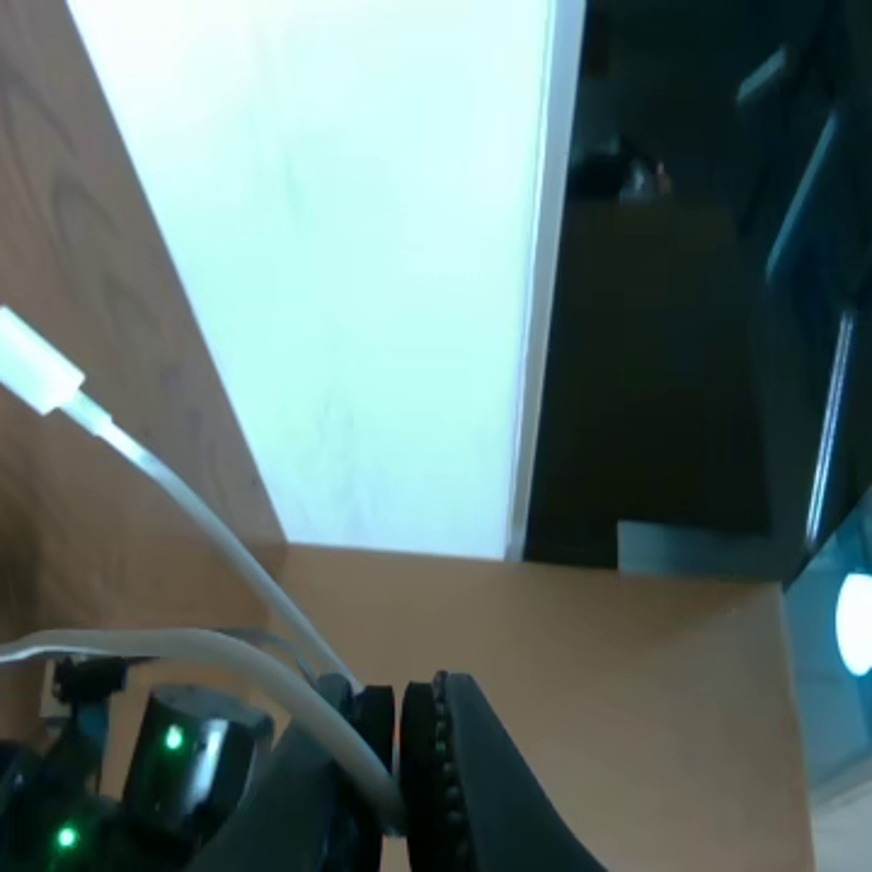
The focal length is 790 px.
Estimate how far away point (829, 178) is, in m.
1.530
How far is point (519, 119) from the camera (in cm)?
63.5
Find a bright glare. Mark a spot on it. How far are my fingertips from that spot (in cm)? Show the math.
Where the fingertips would meet: at (389, 715), depth ≈ 9.5 cm
Bright glare: at (858, 616), depth ≈ 269.1 cm
Ahead = object depth - fingertip depth = 269.1 - 9.5 = 259.6 cm
Right of the fingertips ≈ 159.0 cm
Down from the fingertips ≈ 58.4 cm
Total distance = √(ahead² + right² + down²) = √(259.6² + 159.0² + 58.4²) = 310.0 cm
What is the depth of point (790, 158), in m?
1.492
